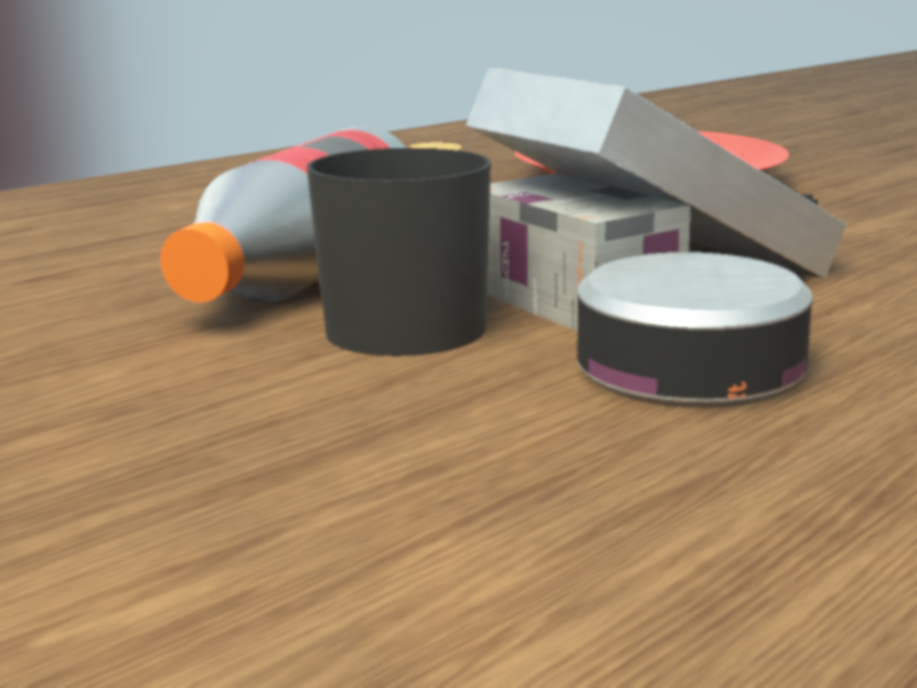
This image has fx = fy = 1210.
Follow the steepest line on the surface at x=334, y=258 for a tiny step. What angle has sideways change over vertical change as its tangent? About 3°.
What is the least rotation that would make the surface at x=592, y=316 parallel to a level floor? About 89°.
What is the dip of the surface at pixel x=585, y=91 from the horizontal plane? About 62°.
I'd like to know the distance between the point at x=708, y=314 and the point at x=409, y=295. About 120 mm.
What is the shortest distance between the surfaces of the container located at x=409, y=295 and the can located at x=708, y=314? About 45 mm.
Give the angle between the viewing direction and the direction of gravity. About 71°.
